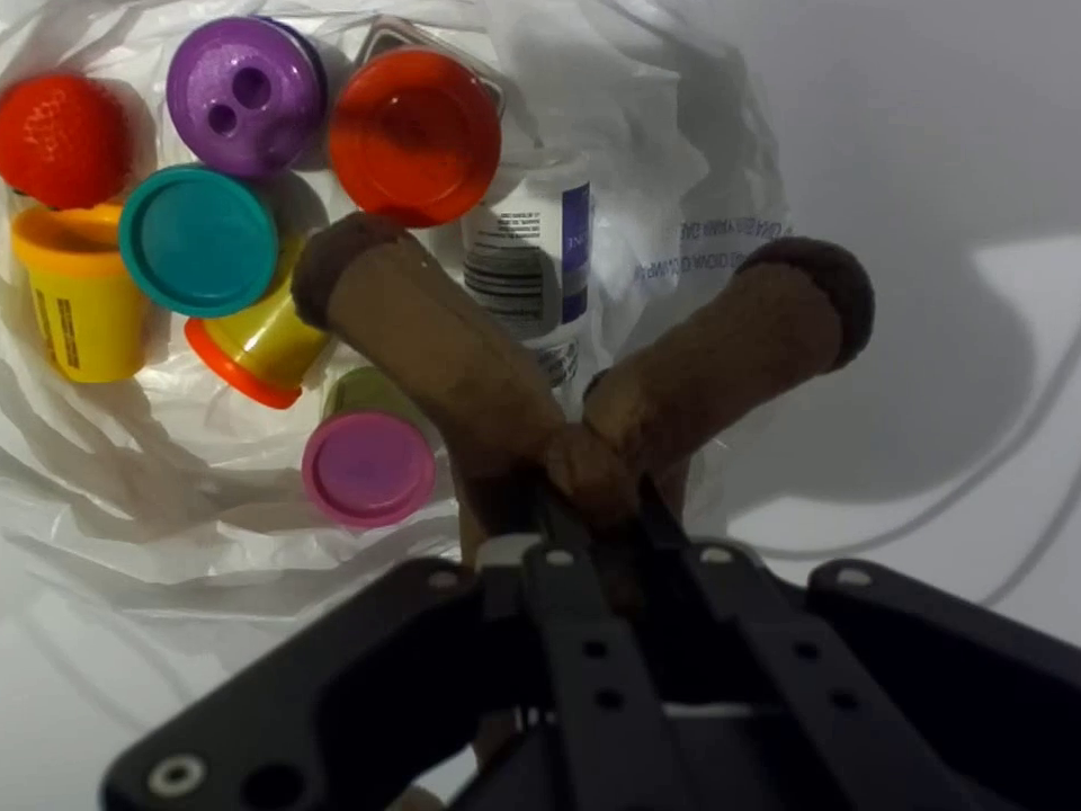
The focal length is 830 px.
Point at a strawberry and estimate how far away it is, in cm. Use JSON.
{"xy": [60, 139], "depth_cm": 26.6}
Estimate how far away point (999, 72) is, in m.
0.31
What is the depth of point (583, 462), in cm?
14.7
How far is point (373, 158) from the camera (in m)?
0.21
